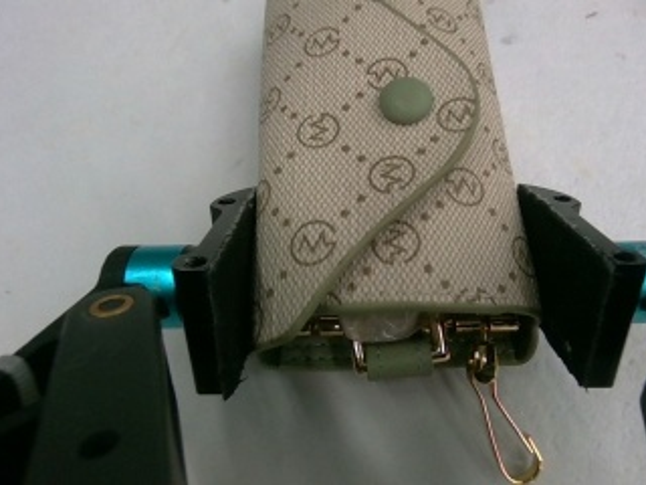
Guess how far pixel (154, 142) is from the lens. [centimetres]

12.5 centimetres

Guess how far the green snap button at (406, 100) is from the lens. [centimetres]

8.4 centimetres

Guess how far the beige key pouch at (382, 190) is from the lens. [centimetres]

8.1 centimetres

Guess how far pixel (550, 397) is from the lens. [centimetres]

9.4 centimetres

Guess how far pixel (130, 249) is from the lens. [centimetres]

8.4 centimetres

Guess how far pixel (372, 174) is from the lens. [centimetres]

8.2 centimetres

